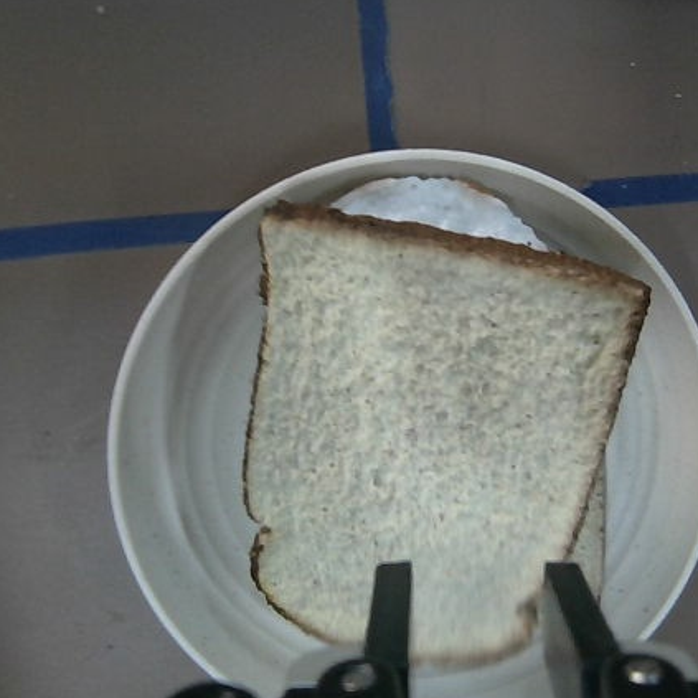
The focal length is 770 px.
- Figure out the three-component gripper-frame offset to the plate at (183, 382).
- left: 8.9 centimeters, up: 3.2 centimeters, forward: 9.4 centimeters
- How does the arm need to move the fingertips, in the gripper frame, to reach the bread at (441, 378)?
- left: 0.6 centimeters, up: 3.8 centimeters, forward: 6.3 centimeters
